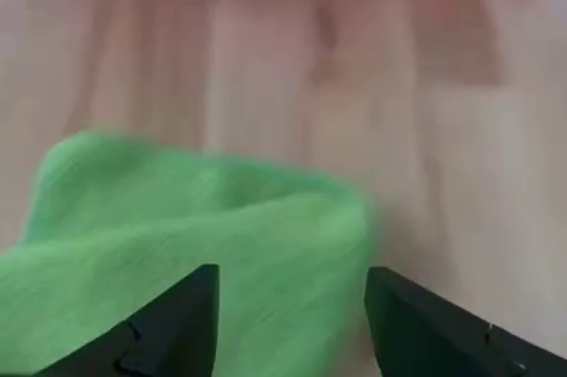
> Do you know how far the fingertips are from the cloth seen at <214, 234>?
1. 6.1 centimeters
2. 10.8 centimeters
1
